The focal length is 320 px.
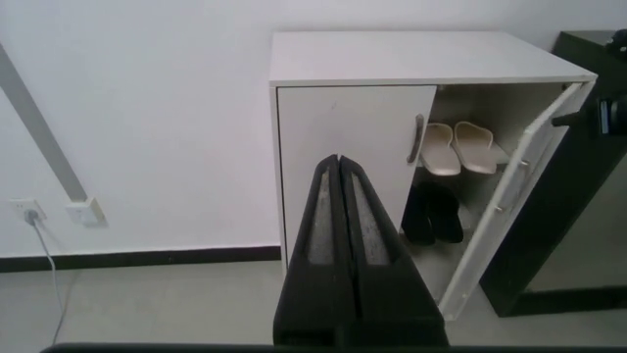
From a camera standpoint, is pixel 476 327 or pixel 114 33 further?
pixel 476 327

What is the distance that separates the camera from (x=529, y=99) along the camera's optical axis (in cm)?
55.6

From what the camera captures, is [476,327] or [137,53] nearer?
[137,53]

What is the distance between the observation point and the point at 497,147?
643 mm

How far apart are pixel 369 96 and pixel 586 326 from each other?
96.9 cm

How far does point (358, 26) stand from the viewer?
0.608 meters

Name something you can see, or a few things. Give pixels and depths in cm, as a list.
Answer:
- white slippers (456, 146): 61.3 cm
- black slippers (433, 213): 73.4 cm

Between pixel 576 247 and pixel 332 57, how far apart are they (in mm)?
674

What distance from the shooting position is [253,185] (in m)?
0.819

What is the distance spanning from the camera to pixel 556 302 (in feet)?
2.834

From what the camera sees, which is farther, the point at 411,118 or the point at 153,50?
the point at 153,50

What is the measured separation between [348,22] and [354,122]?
0.266m

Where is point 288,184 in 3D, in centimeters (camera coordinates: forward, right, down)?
(49.9, -3.6, 0.8)

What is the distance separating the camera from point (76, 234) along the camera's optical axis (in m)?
0.873

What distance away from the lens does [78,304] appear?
884 millimetres

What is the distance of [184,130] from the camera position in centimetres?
70.8

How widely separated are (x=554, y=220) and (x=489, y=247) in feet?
0.504

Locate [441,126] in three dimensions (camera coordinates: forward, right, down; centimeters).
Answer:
(61.3, 24.7, -10.3)
